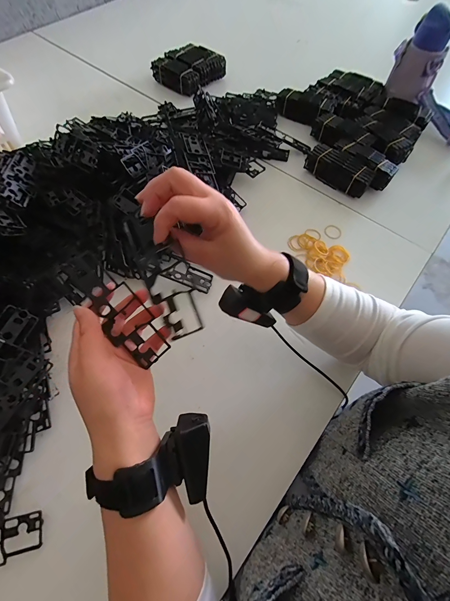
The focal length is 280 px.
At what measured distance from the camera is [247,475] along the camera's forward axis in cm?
36.7

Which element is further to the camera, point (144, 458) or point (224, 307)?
point (224, 307)

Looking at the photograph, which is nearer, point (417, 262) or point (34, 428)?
point (34, 428)

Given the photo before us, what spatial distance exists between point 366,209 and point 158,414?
512 mm

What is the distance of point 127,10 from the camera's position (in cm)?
111.8

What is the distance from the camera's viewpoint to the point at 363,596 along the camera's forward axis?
178 mm

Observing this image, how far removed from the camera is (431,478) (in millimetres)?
185

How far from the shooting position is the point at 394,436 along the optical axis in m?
0.24

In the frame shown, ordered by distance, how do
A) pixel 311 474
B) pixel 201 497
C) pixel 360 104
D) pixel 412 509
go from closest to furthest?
1. pixel 412 509
2. pixel 201 497
3. pixel 311 474
4. pixel 360 104

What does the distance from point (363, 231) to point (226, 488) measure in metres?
0.49

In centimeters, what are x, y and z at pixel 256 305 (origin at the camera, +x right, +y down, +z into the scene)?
(3.6, 0.6, 31.7)

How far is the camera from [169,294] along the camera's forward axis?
237 mm

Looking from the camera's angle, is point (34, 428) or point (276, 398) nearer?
point (34, 428)

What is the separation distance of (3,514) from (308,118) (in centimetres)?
83.9

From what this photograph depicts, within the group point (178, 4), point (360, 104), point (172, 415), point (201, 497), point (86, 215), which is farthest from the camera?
point (178, 4)

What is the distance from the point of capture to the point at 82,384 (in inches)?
8.26

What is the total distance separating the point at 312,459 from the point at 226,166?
18.77 inches

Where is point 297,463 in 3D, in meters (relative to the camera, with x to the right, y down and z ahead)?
(0.097, 0.218, 0.376)

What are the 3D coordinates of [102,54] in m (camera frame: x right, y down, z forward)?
(-0.518, -1.040, 1.185)

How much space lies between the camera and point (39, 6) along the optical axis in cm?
82.2

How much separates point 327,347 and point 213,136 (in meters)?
0.50

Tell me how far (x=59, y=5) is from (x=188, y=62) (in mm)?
557

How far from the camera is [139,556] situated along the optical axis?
21.3 centimetres
